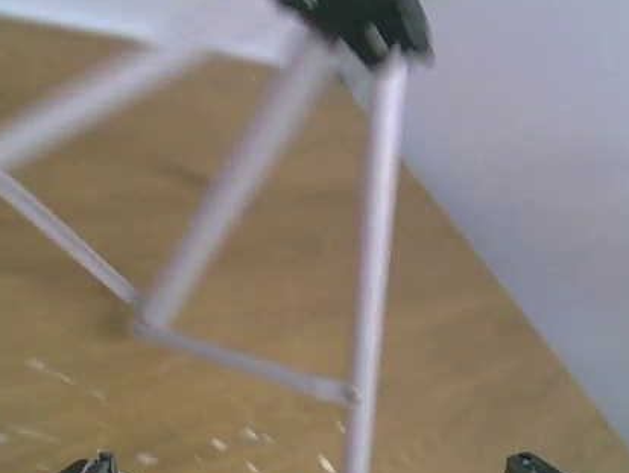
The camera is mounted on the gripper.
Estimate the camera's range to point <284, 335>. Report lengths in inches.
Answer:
18.3 inches
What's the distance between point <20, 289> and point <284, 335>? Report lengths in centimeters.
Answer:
19.3 centimeters
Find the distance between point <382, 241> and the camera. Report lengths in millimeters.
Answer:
254 millimeters
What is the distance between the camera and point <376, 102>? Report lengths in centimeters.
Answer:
23.4 centimeters
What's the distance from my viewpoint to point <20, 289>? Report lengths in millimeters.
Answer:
367 millimeters
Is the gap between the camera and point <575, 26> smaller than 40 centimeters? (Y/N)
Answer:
N
